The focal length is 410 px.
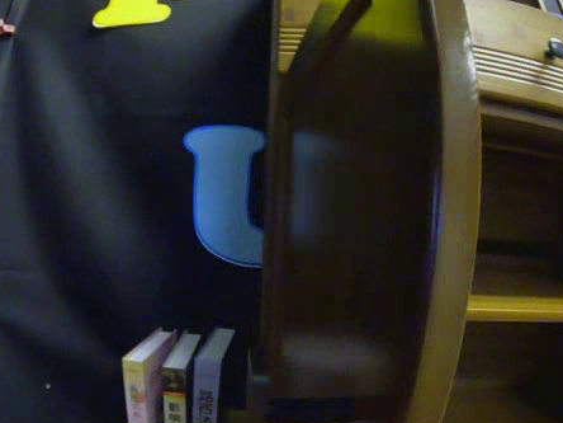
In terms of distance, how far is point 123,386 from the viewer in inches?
31.00

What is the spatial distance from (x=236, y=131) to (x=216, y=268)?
317 millimetres

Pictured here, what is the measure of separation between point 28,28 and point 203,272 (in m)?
0.787

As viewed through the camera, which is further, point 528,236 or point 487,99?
point 528,236

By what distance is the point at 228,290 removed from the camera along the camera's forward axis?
2.659ft

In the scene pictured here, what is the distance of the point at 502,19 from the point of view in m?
0.348

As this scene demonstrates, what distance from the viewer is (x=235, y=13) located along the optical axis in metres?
0.807

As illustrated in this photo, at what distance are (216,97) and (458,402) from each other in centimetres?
83.2

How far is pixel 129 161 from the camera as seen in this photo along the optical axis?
78.6 centimetres

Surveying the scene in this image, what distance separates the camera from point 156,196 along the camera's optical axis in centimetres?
79.3

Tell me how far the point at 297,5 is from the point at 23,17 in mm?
799

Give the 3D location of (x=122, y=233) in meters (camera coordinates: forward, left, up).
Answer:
(0.787, 0.326, -0.043)

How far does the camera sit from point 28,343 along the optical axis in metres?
0.743

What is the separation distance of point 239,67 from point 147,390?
2.308 feet

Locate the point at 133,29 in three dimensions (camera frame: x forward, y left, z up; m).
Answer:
(0.785, 0.313, 0.474)

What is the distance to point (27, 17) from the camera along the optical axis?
2.421ft

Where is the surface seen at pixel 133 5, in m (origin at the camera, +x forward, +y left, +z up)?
(0.785, 0.321, 0.555)

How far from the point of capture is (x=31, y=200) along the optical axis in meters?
0.756

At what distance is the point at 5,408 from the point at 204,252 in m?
0.680

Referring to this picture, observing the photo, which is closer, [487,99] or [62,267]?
[487,99]

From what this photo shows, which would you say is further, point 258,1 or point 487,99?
point 258,1
